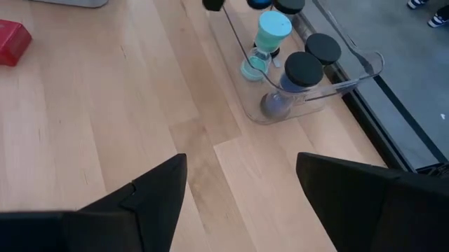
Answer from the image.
Q: How far does the hand need to go straight ahead to be even with the red plug block, in centimetres? Tell me briefly.
A: Close to 22.9 centimetres.
Q: the move, not forward, that aims the claw at the red plug block, in centimetres? Tell me briefly.
A: Translate 28.9 centimetres left and 6.3 centimetres up.
